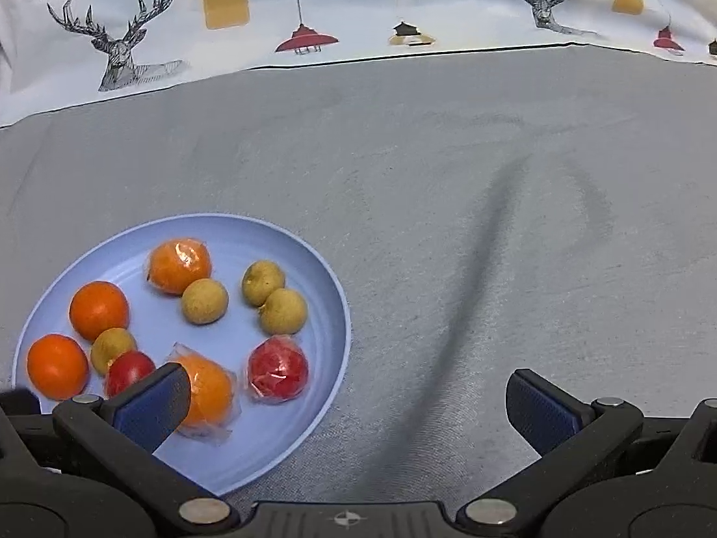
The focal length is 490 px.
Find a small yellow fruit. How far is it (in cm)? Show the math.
Position in the image: (283, 314)
Opposite edges: (259, 311), (307, 311)
Size in pixels = 307 − 259 = 48 px
Physical size ≈ 2.7 cm
Distance from the camera = focal length × physical size ÷ size in pixels = 490 × 2.7 ÷ 48 = 27.6 cm
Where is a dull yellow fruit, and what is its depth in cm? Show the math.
Position in the image: (203, 302)
Opposite edges: (204, 278), (204, 324)
Size in pixels = 324 − 278 = 46 px
Physical size ≈ 2.6 cm
Distance from the camera = focal length × physical size ÷ size in pixels = 490 × 2.6 ÷ 46 = 27.7 cm
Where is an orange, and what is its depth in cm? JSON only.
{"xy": [55, 364], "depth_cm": 22.8}
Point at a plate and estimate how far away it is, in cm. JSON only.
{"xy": [268, 432], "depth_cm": 22.5}
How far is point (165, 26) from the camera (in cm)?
58.3
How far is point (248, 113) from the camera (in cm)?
46.4
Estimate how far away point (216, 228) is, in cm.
31.7
